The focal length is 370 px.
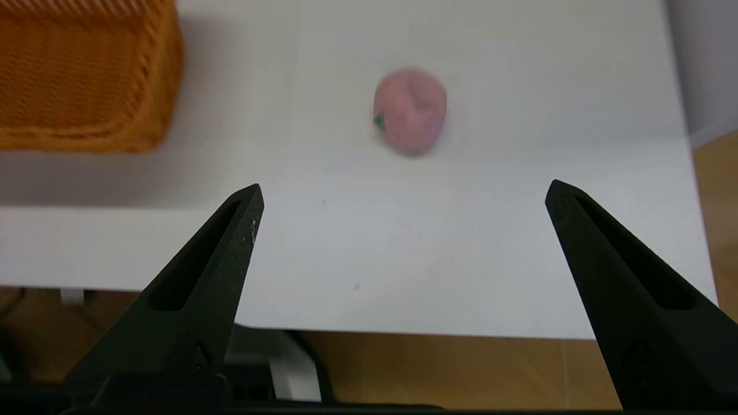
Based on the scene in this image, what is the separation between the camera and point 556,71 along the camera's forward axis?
1.114 feet

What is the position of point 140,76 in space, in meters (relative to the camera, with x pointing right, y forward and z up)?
(-0.160, 0.258, 0.093)

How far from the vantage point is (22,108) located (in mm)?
317

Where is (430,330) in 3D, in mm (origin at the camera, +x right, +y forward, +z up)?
(45, 278, -91)

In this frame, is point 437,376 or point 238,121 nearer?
point 238,121

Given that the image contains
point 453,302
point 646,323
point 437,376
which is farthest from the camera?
point 437,376

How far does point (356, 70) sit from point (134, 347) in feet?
1.015

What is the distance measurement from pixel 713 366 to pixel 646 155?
32.1 centimetres

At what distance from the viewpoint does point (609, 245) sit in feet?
0.306

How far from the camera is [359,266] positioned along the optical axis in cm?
29.0

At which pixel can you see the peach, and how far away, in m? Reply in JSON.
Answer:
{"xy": [409, 111], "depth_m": 0.276}

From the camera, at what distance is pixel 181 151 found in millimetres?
311

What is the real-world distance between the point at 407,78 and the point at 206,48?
19.1 centimetres

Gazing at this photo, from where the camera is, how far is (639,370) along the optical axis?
0.261ft

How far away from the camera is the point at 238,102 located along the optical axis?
32.4 centimetres

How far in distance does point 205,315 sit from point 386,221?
0.224 m

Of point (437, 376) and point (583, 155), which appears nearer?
point (583, 155)

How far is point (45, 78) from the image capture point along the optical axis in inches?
12.78
